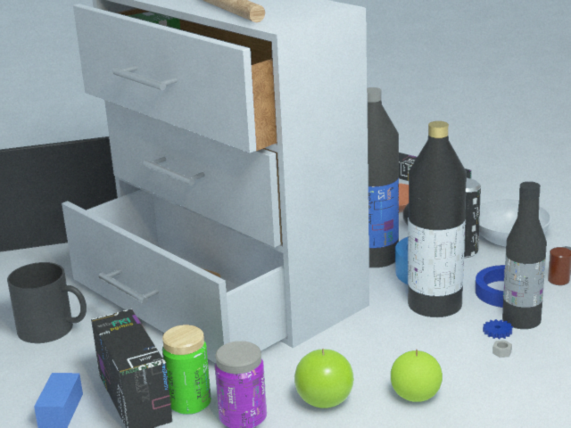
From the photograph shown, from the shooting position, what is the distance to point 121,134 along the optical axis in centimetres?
169.6

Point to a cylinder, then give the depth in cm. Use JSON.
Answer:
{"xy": [559, 266], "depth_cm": 167.3}

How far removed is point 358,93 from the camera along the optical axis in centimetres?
149.1

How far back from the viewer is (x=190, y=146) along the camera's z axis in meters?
1.559

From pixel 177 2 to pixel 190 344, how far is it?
526mm

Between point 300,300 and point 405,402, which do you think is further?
point 300,300

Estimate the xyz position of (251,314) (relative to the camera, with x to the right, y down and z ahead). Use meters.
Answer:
(-0.051, 0.148, 1.495)

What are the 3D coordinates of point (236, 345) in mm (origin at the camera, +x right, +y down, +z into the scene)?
(-66, 178, 1373)

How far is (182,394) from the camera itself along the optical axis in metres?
1.395

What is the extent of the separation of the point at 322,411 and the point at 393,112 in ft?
3.986

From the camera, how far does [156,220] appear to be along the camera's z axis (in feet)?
6.033

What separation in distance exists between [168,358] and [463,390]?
41.9cm

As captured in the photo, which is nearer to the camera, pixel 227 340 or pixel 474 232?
pixel 227 340

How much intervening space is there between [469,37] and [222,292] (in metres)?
1.845

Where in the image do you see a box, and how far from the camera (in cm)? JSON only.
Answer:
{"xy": [132, 370], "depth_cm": 134.4}

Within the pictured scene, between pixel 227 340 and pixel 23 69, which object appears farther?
pixel 23 69

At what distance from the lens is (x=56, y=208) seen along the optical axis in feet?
6.126

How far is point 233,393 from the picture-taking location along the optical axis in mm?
1347

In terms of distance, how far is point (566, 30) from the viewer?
306.6 centimetres
